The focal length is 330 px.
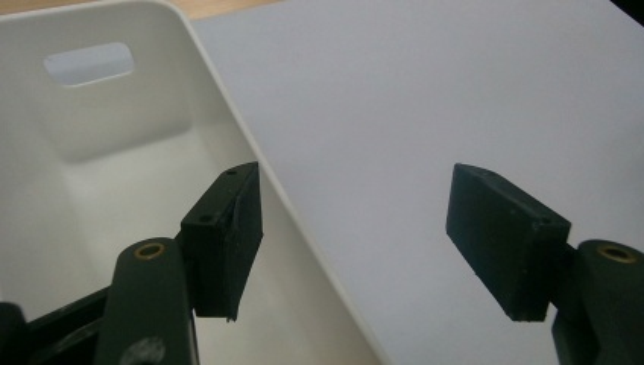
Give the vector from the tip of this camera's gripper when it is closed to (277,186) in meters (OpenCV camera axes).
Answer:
(-0.028, -0.005, 0.019)

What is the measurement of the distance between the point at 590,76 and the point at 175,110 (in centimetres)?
44.2

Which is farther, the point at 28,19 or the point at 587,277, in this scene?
the point at 28,19

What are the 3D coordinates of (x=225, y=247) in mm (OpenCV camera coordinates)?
(-21, 14, 72)

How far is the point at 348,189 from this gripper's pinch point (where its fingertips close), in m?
0.14

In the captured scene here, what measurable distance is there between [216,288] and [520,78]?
38.9 cm

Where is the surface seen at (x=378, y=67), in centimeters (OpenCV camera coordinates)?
(5.7, -11.1, 32.0)

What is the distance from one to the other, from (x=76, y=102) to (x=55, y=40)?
39 millimetres

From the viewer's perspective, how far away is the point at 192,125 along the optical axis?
241 millimetres

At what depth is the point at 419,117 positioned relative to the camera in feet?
0.98

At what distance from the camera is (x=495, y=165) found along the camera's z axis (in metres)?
0.29

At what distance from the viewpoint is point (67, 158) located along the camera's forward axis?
0.699 feet

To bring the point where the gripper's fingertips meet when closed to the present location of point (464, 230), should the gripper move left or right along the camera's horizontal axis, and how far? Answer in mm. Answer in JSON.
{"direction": "right", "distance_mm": 31}

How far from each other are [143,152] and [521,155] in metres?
0.32

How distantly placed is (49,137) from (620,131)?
0.50 metres

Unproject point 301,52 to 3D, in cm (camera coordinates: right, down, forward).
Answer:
(-1.8, -12.3, 31.1)

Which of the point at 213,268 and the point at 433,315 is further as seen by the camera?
the point at 433,315

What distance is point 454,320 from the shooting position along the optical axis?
0.711 feet

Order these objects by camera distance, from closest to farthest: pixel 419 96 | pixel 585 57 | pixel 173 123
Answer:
pixel 173 123, pixel 419 96, pixel 585 57

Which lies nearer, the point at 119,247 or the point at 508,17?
the point at 119,247

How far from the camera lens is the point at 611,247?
0.220ft

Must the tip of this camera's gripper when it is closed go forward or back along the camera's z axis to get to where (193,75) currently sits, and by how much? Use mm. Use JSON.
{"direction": "forward", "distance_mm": 75}

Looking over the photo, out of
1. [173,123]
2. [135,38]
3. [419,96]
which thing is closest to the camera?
[135,38]

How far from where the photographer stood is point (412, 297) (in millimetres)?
219

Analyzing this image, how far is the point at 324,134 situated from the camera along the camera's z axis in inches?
10.65

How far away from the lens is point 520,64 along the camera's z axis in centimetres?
36.2

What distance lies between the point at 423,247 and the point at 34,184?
25.0cm
